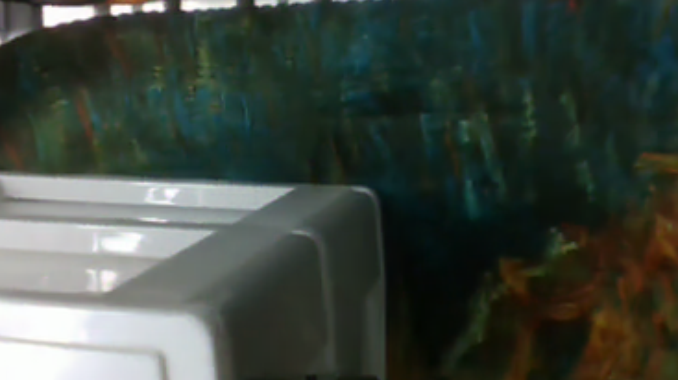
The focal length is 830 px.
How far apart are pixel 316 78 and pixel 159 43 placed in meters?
0.09

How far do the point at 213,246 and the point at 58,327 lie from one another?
6.8cm

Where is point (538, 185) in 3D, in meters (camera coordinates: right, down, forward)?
(0.090, -0.002, 0.379)

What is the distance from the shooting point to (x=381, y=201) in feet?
1.32

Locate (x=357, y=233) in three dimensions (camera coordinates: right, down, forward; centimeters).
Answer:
(0.8, 1.9, 36.5)

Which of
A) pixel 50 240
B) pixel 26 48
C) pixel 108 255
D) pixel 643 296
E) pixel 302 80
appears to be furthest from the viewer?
pixel 26 48

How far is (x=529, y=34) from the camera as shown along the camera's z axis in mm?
364

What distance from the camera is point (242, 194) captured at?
0.41 meters

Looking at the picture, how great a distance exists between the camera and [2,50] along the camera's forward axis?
442 mm

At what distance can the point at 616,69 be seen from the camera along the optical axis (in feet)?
1.18

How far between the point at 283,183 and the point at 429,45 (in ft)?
0.33

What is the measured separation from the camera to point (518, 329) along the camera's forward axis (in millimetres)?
392

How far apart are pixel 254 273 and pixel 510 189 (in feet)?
0.51

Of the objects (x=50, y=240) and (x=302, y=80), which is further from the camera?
(x=302, y=80)

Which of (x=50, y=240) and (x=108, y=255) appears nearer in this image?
(x=108, y=255)

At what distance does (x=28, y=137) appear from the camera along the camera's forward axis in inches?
17.74

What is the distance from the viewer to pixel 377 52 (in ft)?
1.27

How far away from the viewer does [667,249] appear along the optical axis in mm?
367

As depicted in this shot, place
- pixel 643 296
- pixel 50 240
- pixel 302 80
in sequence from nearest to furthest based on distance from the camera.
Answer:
pixel 50 240 → pixel 643 296 → pixel 302 80

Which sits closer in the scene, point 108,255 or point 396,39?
point 108,255

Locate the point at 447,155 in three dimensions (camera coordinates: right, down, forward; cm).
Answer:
(5.1, -1.6, 38.9)

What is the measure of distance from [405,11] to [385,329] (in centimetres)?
15.3

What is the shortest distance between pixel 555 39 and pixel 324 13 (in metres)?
0.11
